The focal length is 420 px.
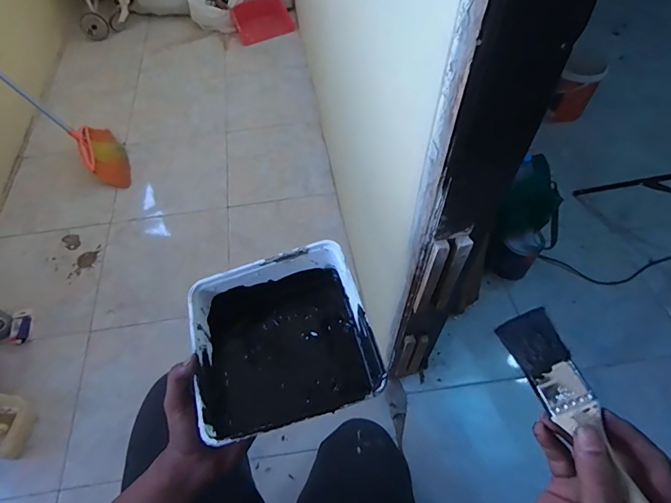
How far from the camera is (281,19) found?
2.01 m

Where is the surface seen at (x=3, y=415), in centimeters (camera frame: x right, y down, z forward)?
(-81.0, 39.9, 97.6)

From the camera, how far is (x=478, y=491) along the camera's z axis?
89.5cm

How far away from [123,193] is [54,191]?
0.21 meters

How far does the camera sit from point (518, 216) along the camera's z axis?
1113mm

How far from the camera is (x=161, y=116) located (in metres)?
1.66

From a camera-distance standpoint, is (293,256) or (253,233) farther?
(253,233)

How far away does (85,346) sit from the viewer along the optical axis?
1.11 meters

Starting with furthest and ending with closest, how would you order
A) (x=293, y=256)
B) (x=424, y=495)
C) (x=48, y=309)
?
(x=48, y=309) → (x=424, y=495) → (x=293, y=256)

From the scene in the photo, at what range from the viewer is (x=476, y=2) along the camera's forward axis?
0.36 m

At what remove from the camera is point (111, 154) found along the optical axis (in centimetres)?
150.2

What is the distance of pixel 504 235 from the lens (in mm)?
1136

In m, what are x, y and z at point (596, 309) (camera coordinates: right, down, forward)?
(0.700, 0.156, 1.156)

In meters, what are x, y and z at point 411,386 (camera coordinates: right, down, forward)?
(0.186, 0.333, 1.038)

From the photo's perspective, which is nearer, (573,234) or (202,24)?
(573,234)

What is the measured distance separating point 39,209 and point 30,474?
2.654 ft

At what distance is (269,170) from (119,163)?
55.1cm

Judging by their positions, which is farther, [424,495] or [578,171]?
[578,171]

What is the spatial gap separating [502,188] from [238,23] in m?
1.82

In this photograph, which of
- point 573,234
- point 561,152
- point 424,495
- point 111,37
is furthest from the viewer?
point 111,37

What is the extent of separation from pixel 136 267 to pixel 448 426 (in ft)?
3.24

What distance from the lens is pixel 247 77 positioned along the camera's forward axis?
5.943 feet

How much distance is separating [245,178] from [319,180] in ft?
0.86
